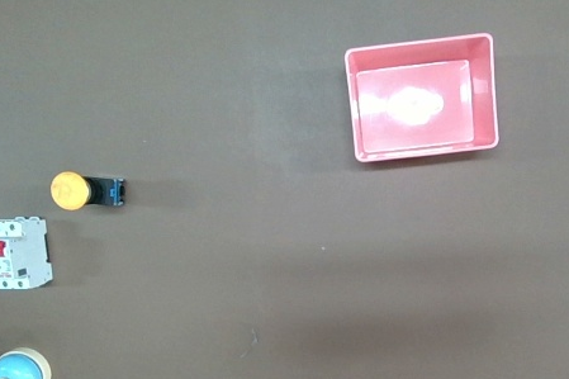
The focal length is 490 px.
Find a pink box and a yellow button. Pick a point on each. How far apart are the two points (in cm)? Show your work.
Pink box: at (422, 94), depth ≈ 54.4 cm
Yellow button: at (70, 189), depth ≈ 49.2 cm
Difference across the image ≈ 38.0 cm
Depth difference = 54.4 − 49.2 = 5.2 cm
Distance = √(difference across the image² + depth difference²) = √(38.0² + 5.2²) = 38.4 cm
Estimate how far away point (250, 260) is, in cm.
58.3
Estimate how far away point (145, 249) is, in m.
0.582
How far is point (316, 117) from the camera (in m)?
0.553
